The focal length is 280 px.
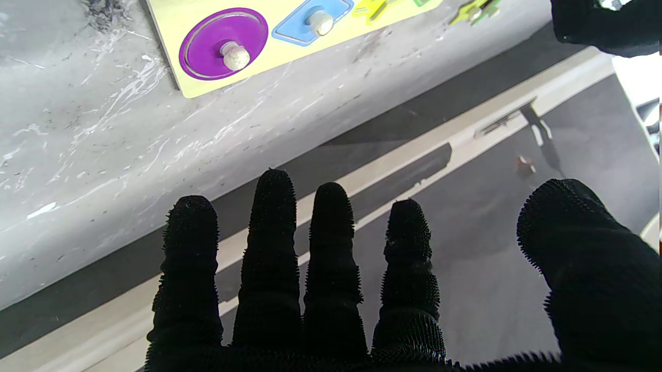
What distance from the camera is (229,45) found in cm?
14.5

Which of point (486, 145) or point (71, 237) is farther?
point (486, 145)

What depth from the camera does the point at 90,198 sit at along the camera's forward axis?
8.85 inches

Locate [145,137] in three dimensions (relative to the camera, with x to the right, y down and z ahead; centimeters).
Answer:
(-12.3, -3.5, 19.1)

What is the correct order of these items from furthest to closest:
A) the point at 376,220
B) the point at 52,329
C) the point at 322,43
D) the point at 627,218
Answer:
the point at 627,218 > the point at 376,220 > the point at 52,329 > the point at 322,43

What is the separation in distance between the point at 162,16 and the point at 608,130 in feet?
3.62

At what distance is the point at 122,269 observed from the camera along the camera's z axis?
401mm

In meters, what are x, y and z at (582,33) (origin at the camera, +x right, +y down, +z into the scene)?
(0.206, -0.125, 0.224)

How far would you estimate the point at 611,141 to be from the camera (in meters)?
0.79

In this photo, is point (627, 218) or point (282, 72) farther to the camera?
point (627, 218)

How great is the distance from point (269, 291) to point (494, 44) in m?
0.67

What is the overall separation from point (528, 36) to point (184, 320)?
94.7 cm

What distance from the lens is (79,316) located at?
14.76 inches

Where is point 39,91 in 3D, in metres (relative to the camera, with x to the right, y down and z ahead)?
(-0.120, -0.041, 0.115)

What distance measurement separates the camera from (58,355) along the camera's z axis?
355 millimetres

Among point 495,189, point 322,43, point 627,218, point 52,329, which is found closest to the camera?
point 322,43

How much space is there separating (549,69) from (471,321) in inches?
26.80

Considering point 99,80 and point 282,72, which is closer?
point 99,80

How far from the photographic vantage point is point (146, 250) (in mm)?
415

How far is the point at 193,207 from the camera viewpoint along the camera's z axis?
0.10 meters

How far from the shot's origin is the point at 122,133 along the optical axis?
174 mm

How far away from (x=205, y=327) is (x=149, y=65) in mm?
125

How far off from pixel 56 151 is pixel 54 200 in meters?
0.07
